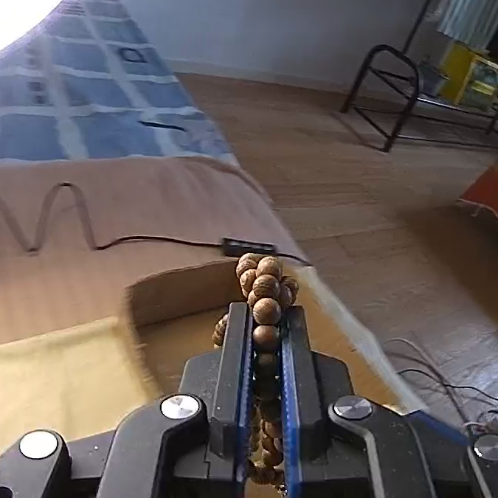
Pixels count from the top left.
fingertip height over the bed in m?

I'd estimate 0.235 meters.

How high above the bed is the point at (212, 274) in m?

Its height is 0.057 meters.

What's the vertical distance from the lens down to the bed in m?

It's 0.332 meters up.

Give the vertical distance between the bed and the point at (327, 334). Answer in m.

Its height is 0.042 meters.

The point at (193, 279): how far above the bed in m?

Its height is 0.056 meters.

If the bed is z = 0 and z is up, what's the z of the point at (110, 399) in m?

Its height is 0.000 meters.

